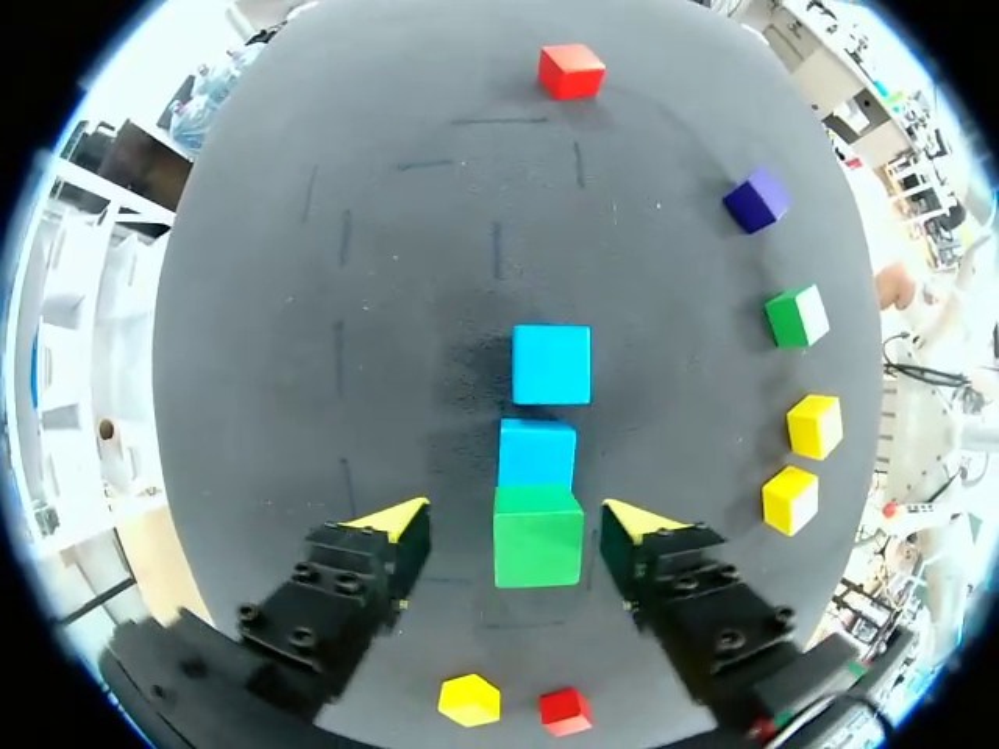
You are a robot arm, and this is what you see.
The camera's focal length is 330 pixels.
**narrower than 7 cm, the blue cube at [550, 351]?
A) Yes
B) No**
A

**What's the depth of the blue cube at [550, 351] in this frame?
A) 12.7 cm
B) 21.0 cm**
A

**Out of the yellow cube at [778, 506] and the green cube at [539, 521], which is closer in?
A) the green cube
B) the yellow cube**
A

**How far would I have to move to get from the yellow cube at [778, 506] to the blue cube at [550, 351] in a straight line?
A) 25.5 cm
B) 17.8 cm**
B

